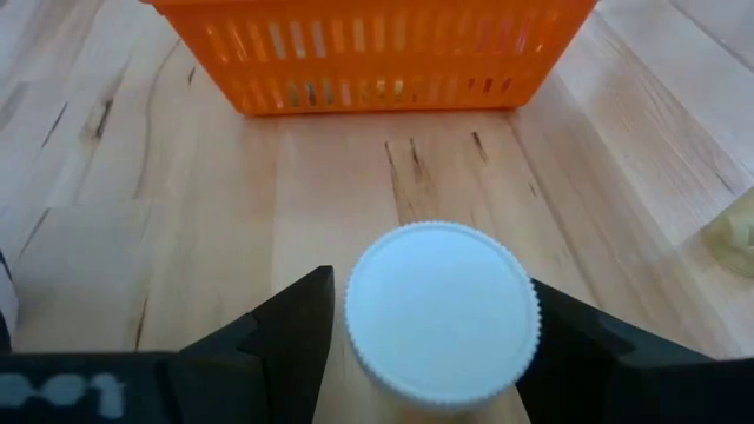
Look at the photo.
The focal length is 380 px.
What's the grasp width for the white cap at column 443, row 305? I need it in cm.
2.7 cm.

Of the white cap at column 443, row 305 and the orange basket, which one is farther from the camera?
The orange basket.

